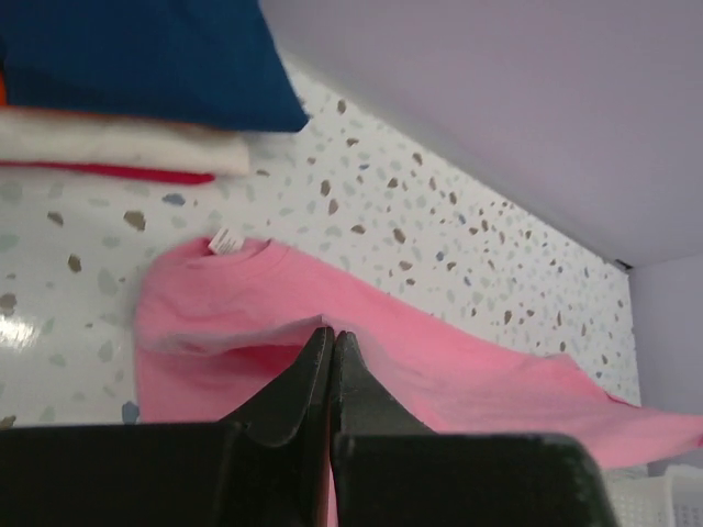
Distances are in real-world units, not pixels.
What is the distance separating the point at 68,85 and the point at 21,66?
0.93 inches

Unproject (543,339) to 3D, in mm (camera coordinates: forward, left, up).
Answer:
(659, -285, -113)

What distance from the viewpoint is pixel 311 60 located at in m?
0.518

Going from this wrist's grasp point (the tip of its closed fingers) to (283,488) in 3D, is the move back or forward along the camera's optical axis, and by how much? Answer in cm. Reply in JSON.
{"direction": "back", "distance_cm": 9.7}

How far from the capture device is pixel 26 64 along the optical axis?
0.250m

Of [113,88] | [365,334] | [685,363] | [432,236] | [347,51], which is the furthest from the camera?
[685,363]

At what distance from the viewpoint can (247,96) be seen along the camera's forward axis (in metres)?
0.359

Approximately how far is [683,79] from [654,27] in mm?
91

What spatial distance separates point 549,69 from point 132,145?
45.7 cm

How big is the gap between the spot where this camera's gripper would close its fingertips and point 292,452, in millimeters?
101

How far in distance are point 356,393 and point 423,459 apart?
2.31 inches

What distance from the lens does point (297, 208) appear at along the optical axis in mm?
457

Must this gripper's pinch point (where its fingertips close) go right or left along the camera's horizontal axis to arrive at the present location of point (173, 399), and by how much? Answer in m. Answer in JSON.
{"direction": "left", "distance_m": 0.138}

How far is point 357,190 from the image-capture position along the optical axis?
1.682ft

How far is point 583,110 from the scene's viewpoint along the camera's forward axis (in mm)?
547

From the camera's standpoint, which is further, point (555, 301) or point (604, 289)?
point (604, 289)

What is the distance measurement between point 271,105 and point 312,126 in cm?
12.1

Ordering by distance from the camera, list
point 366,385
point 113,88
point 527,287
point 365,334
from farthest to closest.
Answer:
point 527,287
point 365,334
point 113,88
point 366,385

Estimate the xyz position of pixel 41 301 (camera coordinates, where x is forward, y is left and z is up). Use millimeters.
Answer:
(309, 232, -25)

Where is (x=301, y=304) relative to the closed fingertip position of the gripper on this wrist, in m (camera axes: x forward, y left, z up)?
(0.263, 0.046, -0.012)

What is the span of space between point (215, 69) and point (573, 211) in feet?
2.151

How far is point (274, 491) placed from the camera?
0.051m

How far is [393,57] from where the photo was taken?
514mm

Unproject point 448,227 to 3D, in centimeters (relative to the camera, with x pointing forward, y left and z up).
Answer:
(59.2, -12.4, 5.4)

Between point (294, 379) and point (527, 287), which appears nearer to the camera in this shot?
point (294, 379)

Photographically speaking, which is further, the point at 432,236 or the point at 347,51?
the point at 432,236

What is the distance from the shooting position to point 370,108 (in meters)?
0.561
